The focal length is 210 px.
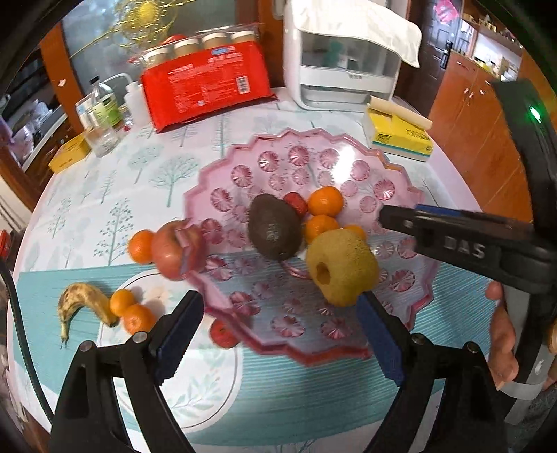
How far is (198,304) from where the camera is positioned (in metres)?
0.104

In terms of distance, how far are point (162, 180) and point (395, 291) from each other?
374 millimetres

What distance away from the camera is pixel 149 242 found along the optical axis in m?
0.224

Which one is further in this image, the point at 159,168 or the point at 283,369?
the point at 159,168

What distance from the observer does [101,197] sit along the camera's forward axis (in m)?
0.310

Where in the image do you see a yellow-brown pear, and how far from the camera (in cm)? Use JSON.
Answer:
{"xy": [343, 267], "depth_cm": 16.3}

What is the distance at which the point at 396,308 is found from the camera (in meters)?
0.163

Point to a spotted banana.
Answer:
(82, 301)

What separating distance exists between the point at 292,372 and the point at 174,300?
0.506ft

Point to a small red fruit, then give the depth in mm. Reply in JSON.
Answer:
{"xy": [223, 333], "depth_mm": 183}

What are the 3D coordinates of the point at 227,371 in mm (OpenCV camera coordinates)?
(-51, 140, 185)

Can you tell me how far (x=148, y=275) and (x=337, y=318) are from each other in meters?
0.230

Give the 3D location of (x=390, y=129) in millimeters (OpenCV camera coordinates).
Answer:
(208, -196, 317)

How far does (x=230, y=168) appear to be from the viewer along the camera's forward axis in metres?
0.248

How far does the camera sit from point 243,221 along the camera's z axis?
250 millimetres

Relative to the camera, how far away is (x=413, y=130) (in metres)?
0.318

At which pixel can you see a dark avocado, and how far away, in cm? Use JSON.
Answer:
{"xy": [275, 227], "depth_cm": 21.0}

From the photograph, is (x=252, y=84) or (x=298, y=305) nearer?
(x=298, y=305)

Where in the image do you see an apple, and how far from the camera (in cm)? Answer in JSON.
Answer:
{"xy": [171, 249], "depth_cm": 19.7}

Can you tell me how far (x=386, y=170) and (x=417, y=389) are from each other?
0.857 feet

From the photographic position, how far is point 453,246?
74mm

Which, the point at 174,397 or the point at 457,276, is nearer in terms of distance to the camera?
the point at 174,397

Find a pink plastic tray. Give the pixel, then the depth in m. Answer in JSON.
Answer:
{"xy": [348, 171], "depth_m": 0.272}
